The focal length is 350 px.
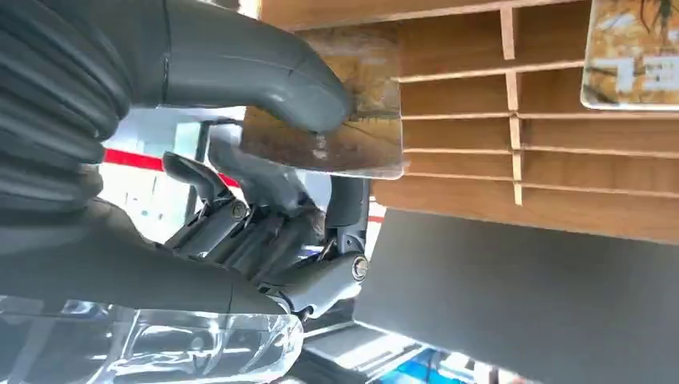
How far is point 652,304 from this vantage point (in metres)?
0.203

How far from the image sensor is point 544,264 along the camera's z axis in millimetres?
240

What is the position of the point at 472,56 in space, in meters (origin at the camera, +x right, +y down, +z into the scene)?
(0.051, -0.053, 0.133)

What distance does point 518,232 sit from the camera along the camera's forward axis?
255 millimetres

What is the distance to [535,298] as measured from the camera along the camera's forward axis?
0.236m

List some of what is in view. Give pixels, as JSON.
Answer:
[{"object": "card", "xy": [340, 132]}]

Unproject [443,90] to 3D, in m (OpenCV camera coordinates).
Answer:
(0.049, -0.049, 0.162)

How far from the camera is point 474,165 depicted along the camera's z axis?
19.4 centimetres

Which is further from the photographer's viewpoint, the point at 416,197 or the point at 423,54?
the point at 416,197

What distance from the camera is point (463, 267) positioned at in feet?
0.879

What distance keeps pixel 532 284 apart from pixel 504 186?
8.2 centimetres

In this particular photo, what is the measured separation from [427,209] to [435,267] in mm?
70

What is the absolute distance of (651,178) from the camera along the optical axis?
0.154 meters

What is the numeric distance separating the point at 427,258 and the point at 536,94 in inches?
6.79

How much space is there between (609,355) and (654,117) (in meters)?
0.151

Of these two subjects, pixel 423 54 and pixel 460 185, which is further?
pixel 460 185

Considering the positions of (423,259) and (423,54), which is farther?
(423,259)

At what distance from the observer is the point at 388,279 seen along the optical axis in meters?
0.296
